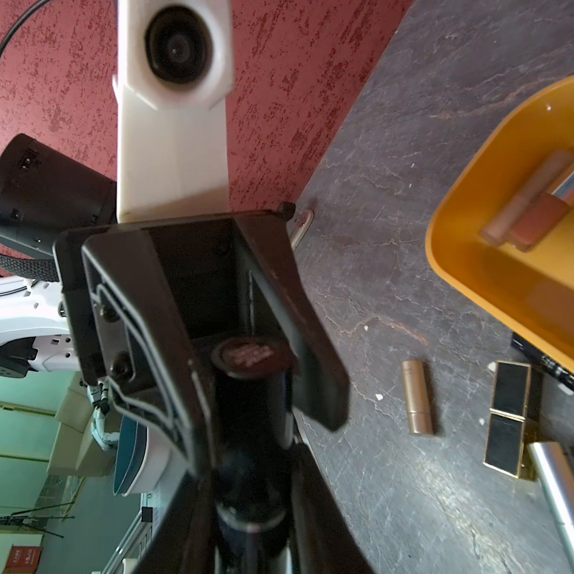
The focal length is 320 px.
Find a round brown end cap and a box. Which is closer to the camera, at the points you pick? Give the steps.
Round brown end cap: at (251, 358), depth ≈ 7.5 cm
Box: at (542, 287), depth ≈ 25.9 cm
Compare the depths: 7.5 < 25.9
Answer: round brown end cap
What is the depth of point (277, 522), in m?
0.078
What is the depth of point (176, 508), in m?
0.071
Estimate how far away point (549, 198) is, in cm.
25.9
